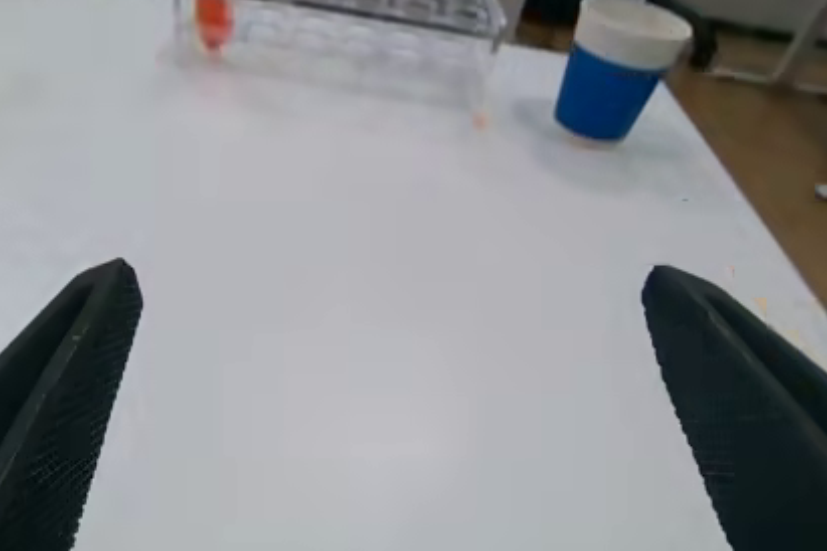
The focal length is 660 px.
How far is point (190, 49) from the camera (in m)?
0.527
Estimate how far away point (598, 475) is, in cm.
28.2
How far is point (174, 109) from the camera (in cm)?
45.6
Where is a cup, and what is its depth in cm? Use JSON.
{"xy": [632, 37], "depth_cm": 43.6}
